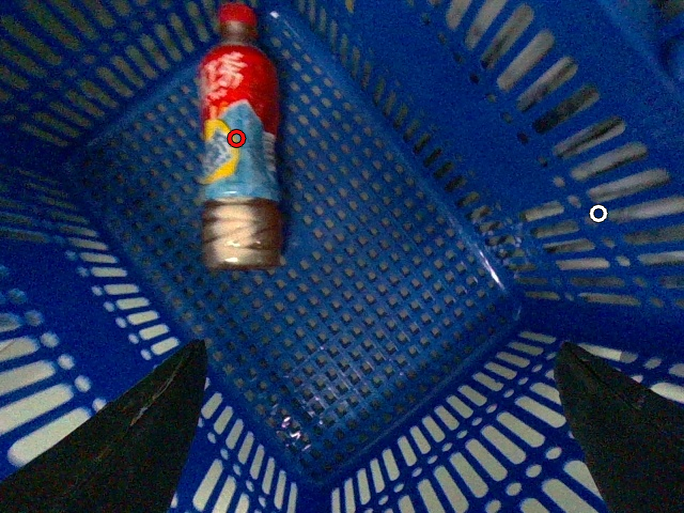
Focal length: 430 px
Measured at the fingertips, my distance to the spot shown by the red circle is 0.266 metres.
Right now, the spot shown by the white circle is 0.204 metres from the gripper tips.
